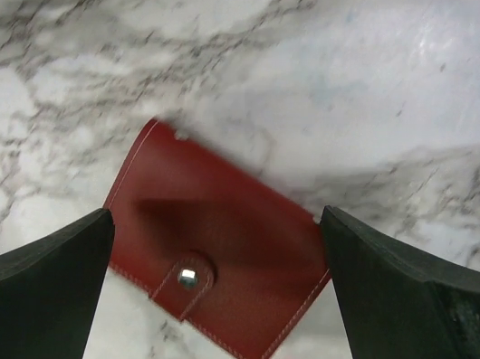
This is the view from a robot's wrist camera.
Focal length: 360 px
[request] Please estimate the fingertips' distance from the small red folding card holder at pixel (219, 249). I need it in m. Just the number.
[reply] 0.017
